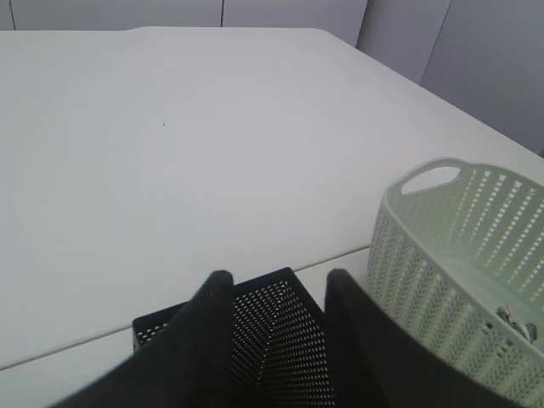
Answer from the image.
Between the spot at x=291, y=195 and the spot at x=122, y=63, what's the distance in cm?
It's about 36 cm.

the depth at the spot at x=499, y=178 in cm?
The spot at x=499, y=178 sits about 34 cm away.

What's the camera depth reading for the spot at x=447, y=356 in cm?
Around 24 cm.

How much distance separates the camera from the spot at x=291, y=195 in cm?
It's 42 cm away.

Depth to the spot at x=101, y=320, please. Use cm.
I'd say 27 cm.

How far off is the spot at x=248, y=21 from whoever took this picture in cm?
The spot at x=248, y=21 sits about 95 cm away.

